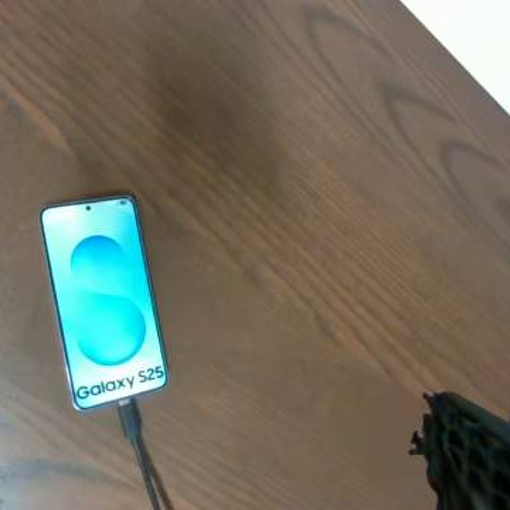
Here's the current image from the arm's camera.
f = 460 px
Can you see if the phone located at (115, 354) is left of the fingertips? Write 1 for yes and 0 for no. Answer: 1
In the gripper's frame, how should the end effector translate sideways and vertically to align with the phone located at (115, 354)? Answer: left: 2.4in / down: 5.4in
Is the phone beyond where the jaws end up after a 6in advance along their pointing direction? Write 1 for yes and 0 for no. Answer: 1
